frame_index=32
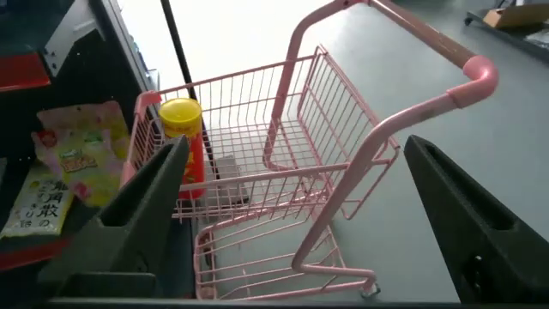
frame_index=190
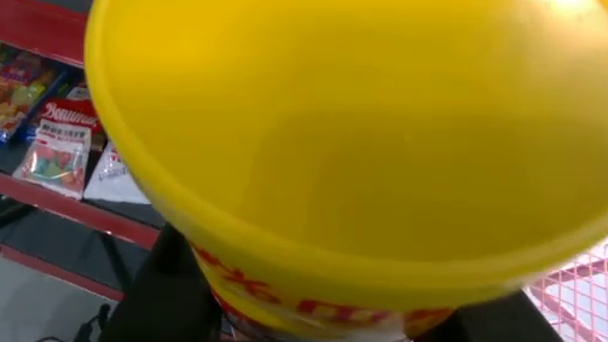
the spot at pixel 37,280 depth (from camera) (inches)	40.4
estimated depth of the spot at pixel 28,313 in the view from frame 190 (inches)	39.3
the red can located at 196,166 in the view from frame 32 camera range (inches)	20.9
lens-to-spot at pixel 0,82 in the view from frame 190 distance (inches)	27.0
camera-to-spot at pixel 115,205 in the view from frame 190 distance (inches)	24.9
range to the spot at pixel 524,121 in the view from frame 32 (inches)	66.2
